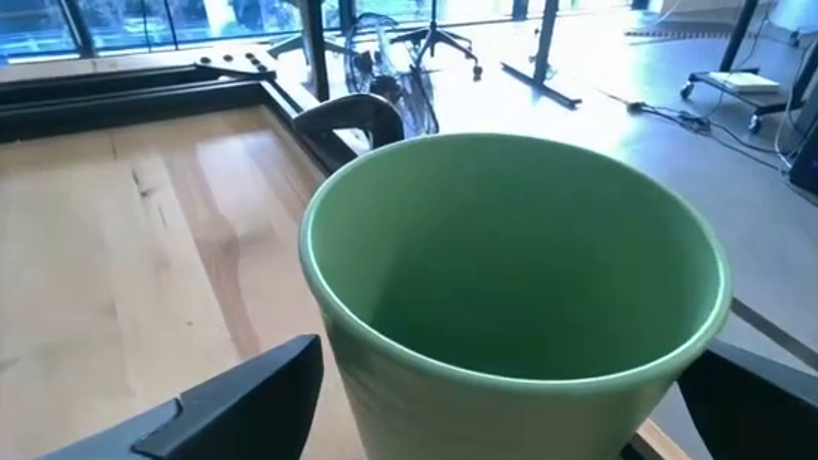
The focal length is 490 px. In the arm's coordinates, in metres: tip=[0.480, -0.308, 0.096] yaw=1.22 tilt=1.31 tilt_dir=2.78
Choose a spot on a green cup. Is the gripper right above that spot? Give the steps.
Green cup: at (512, 300)
Where the gripper would land: below the image
Offset right in the image: about 0.003 m
Offset up in the image: about 0.029 m
Image right, in the arm's axes = (cos(yaw), sin(yaw)) = (cos(1.22), sin(1.22)) = (0.344, 0.939)
Image up, in the arm's axes = (-sin(yaw), cos(yaw)) = (-0.939, 0.344)
Move = offset right * image right + offset up * image up = 0.003 * (0.344, 0.939) + 0.029 * (-0.939, 0.344) = (-0.026, 0.013) m
Target = tip + move = (0.480, -0.308) + (-0.026, 0.013) = (0.454, -0.295) m
Length of the move = sqrt((-0.026)^2 + 0.013^2) = 0.029 m
Lined up (within 0.02 m)? 0.029 >= 0.02, so no
